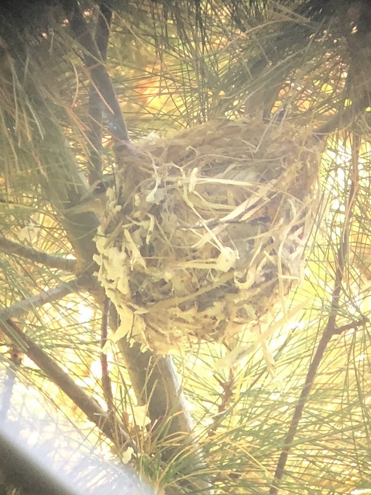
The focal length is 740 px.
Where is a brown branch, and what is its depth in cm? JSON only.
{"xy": [104, 358], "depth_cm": 27.8}
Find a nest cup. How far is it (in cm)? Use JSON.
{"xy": [206, 229], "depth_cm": 23.9}
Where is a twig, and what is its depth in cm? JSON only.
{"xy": [321, 348], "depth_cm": 27.6}
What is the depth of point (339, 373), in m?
0.282
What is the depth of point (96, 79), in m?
0.250
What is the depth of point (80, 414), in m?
0.276
